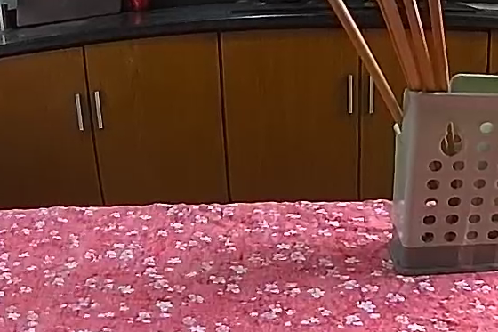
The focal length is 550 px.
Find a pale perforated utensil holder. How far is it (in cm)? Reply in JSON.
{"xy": [482, 152], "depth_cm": 37.3}
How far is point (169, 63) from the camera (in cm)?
139.7
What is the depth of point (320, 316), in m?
0.369
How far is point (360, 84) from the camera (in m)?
1.460
